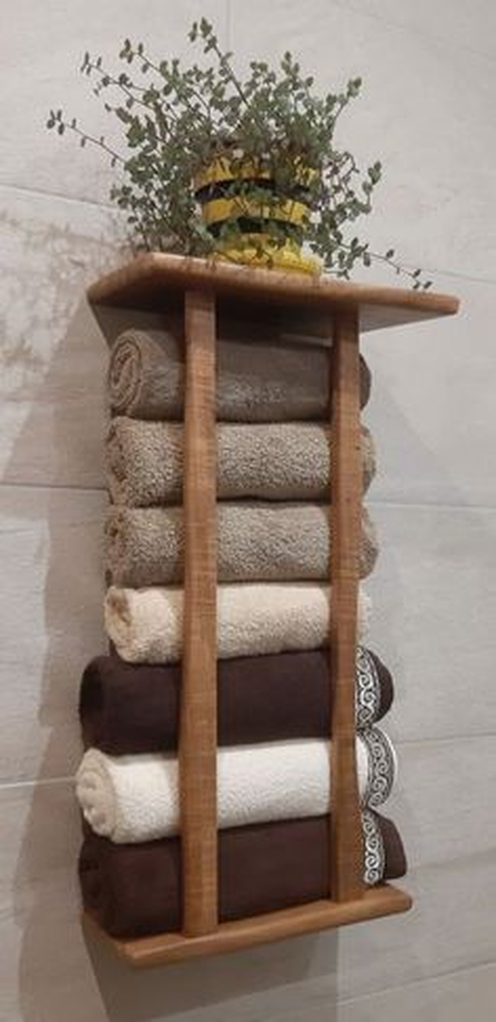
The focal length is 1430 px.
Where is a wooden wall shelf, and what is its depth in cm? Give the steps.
Pixel: (200, 575)
Opposite edges: (257, 941), (263, 272)
Apparent span = sqrt((263 - 257)^2 + (941 - 272)^2) = 669 px
Actual span ≈ 66.0 cm
Distance from the camera = focal length * actual span / apparent span = 1430 * 66.0 / 669 = 141.1 cm
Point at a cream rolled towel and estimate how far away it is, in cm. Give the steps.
Pixel: (240, 787)
Opposite edges: (80, 800), (391, 766)
Apparent span = sqrt((391 - 80)^2 + (800 - 766)^2) = 313 px
Actual span ≈ 31.4 cm
Distance from the camera = focal length * actual span / apparent span = 1430 * 31.4 / 313 = 143.5 cm
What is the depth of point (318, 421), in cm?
151.8
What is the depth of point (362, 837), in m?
1.507
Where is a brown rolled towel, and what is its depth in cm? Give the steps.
Pixel: (240, 871)
Opposite edges: (85, 892), (400, 846)
Apparent span = sqrt((400 - 85)^2 + (892 - 846)^2) = 318 px
Actual span ≈ 32.0 cm
Distance from the camera = focal length * actual span / apparent span = 1430 * 32.0 / 318 = 143.9 cm
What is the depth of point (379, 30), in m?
1.723
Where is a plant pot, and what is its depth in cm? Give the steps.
Pixel: (257, 215)
Opposite edges: (200, 173), (320, 268)
Apparent span = sqrt((320 - 200)^2 + (268 - 173)^2) = 153 px
Actual span ≈ 15.2 cm
Distance from the camera = focal length * actual span / apparent span = 1430 * 15.2 / 153 = 142.1 cm
